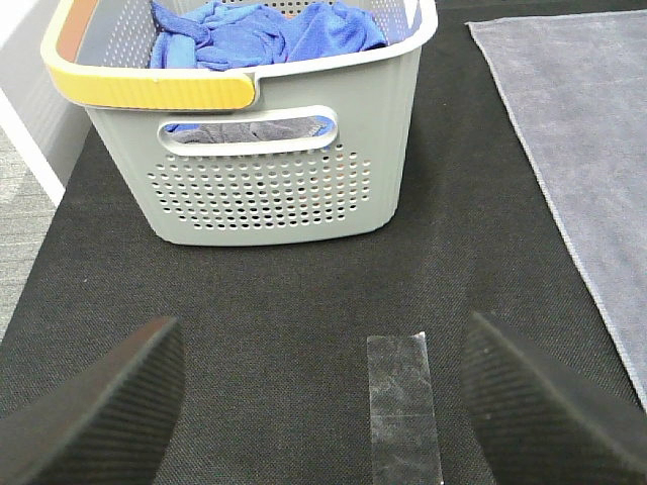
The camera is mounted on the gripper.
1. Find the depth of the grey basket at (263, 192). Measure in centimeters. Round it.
From where the picture was taken, the grey basket at (263, 192) is about 39 cm away.
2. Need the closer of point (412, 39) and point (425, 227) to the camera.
In the comparison between point (412, 39) and point (425, 227), the closer to the camera is point (412, 39).
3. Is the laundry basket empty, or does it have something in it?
It has some cloth items in it.
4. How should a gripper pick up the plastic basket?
Grip it by a handle and keep it level.
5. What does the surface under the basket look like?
It is a flat, black, fabric-like surface.
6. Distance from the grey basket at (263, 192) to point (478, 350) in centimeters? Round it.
The 3D distance between point (478, 350) and the grey basket at (263, 192) comes to 30 cm.
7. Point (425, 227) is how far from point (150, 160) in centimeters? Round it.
The actual distance between point (150, 160) and point (425, 227) is close to 24 cm.
